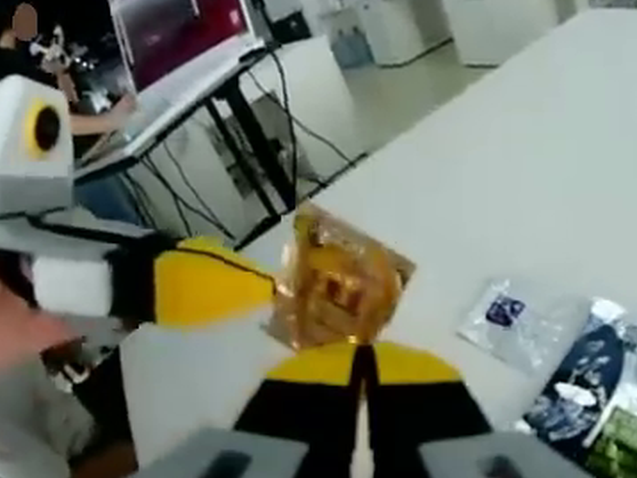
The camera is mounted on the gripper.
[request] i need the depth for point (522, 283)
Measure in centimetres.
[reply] around 23.3 cm
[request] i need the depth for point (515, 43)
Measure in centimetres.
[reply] around 212.9 cm
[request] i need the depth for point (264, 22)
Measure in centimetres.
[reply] around 448.2 cm
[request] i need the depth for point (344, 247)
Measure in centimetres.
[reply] around 13.9 cm
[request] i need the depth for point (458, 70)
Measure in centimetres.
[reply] around 268.4 cm
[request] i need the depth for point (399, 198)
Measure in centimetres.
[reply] around 38.1 cm
